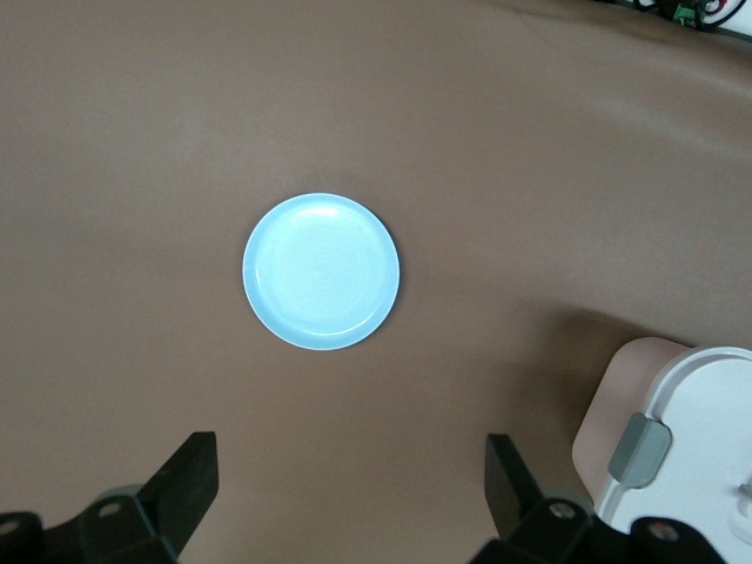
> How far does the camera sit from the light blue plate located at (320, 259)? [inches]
About 21.4 inches
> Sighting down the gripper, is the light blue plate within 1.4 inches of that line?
No
